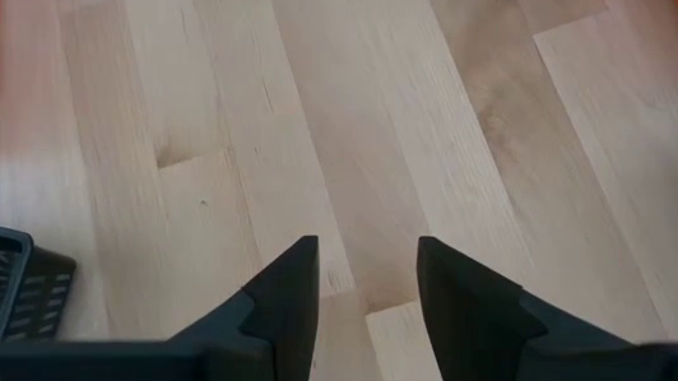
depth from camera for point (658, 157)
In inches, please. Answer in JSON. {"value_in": 9}
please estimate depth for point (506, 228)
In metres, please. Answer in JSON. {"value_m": 0.22}
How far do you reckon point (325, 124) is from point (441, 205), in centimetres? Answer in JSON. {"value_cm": 8}
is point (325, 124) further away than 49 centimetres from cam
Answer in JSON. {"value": false}
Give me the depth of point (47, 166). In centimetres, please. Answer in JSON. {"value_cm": 26}
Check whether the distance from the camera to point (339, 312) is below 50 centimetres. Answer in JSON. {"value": true}
